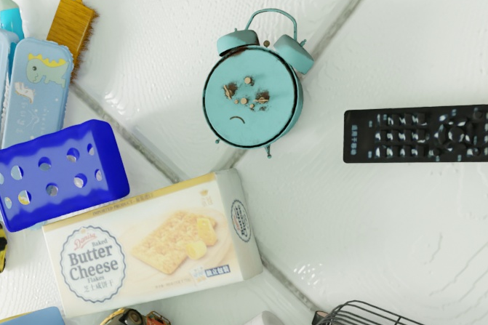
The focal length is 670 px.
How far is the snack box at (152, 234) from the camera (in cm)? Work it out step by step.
Edge pixels: (53, 272), (251, 222)
Actual size: about 20.3 cm
Size in the image = sqrt((251 - 53)^2 + (272 - 222)^2) = 204 px
Depth = focal length * actual size / size in the image = 670 * 20.3 / 204 = 66.7 cm
